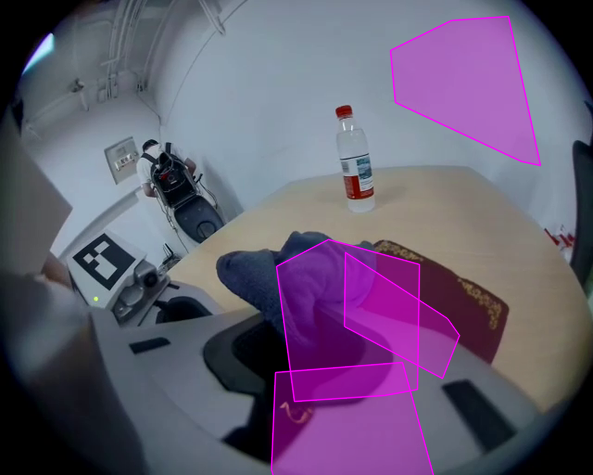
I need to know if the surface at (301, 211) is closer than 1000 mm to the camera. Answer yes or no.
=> Yes.
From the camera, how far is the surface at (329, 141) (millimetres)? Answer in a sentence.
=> Seen from the camera, the surface at (329, 141) lies at a depth of 644 mm.
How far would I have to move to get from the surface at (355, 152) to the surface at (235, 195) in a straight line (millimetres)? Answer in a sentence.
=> Between the surface at (355, 152) and the surface at (235, 195), the distance is 1290 mm.
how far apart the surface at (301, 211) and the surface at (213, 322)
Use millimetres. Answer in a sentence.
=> The surface at (301, 211) and the surface at (213, 322) are 392 mm apart.
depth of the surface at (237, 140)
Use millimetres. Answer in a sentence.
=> The distance from the camera to the surface at (237, 140) is 899 mm.
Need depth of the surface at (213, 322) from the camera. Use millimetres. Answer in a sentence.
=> The surface at (213, 322) has a depth from the camera of 61 mm.
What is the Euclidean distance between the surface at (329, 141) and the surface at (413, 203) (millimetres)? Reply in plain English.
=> Straight-line distance, the surface at (329, 141) to the surface at (413, 203): 569 mm.
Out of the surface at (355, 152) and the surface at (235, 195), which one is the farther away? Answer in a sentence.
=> Between the surface at (355, 152) and the surface at (235, 195), the greater distance from the camera belongs to the surface at (235, 195).
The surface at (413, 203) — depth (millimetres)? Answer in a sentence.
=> The z-distance from the camera to the surface at (413, 203) is 274 mm.
